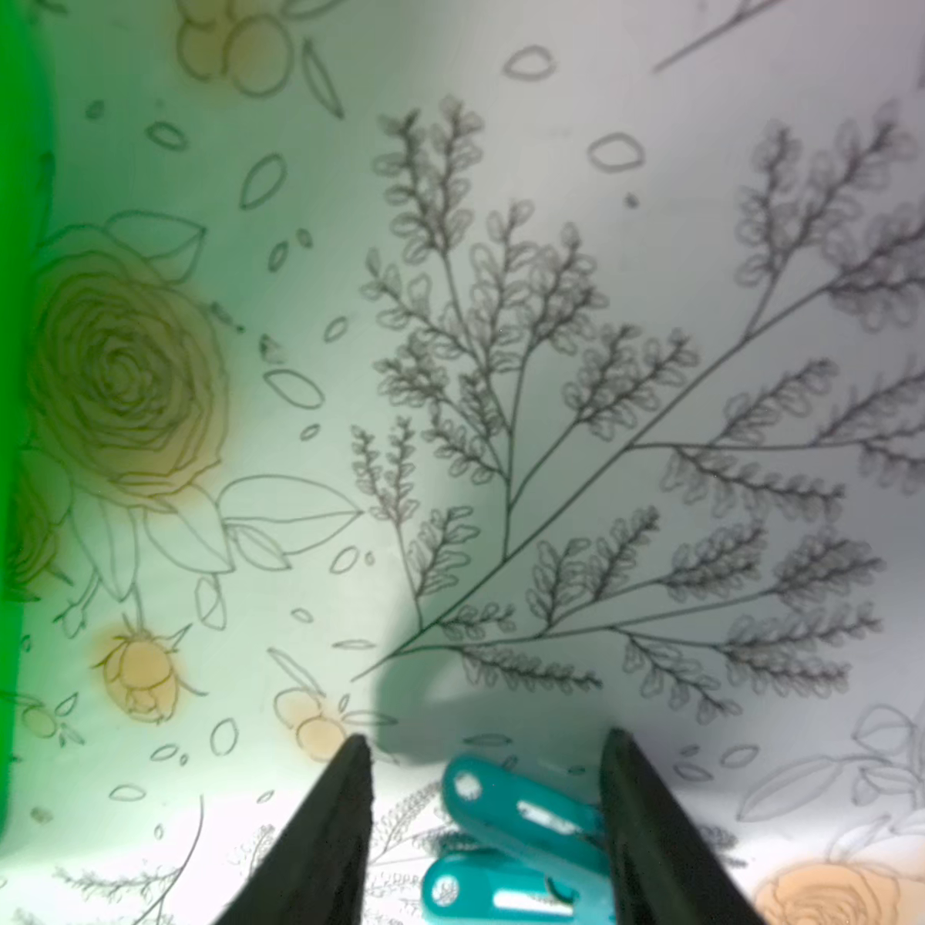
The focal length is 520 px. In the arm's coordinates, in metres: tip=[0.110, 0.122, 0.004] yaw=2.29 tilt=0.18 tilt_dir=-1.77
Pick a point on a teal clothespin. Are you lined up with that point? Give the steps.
Teal clothespin: pixel (538, 872)
Where the gripper would land: (484, 760)
Gap right in the picture ≈ 0.011 m
Gap up in the picture ≈ -0.023 m
Picture right, in the arm's axes = (cos(yaw), sin(yaw)) = (cos(2.29), sin(2.29)) = (-0.659, 0.752)
Picture up, in the arm's axes = (-sin(yaw), cos(yaw)) = (-0.752, -0.659)
Move = gap right × picture right + gap up × picture up = 0.011 × (-0.659, 0.752) + (-0.023) × (-0.752, -0.659) = (0.010, 0.023) m
Goal = tip + move = (0.110, 0.122) + (0.010, 0.023) = (0.120, 0.145) m
Distance to move = √(0.010² + 0.023²) = 0.025 m
Lined up (within 0.02 m)? 0.025 ≥ 0.02, so no
